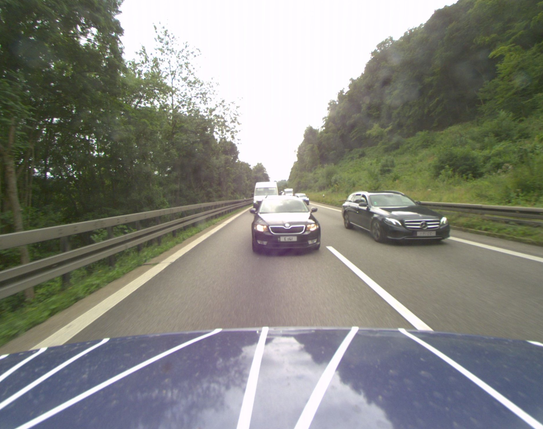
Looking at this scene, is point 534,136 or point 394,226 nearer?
point 394,226

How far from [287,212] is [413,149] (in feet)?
253

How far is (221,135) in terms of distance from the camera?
25352mm

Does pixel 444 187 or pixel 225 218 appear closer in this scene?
pixel 225 218

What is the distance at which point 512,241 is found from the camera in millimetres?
7339

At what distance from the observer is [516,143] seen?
34255 millimetres

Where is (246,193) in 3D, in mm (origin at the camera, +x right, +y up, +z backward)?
(-7422, 6155, -75567)

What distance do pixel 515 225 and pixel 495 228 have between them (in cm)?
56

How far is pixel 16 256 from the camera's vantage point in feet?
11.6

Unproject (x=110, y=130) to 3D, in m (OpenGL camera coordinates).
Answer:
(-7.65, 3.96, -12.09)

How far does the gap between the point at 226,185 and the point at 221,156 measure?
863 cm

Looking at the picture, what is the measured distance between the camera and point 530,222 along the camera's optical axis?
24.2 feet

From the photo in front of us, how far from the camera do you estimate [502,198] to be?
13.5 meters

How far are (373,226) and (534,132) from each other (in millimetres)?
45016

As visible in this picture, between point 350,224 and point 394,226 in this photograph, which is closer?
point 394,226

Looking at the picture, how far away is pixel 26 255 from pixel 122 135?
1136 centimetres

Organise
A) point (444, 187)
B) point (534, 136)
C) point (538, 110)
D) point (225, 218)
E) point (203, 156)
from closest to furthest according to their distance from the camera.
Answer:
point (225, 218) < point (444, 187) < point (203, 156) < point (534, 136) < point (538, 110)

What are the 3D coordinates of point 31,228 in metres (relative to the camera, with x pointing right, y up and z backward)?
(-8.67, -0.51, -9.43)

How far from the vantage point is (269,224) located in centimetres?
777

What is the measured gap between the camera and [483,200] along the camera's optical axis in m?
14.2

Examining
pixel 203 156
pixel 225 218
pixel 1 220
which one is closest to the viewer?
pixel 1 220

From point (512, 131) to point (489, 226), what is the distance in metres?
46.4

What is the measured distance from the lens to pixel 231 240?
31.3 feet
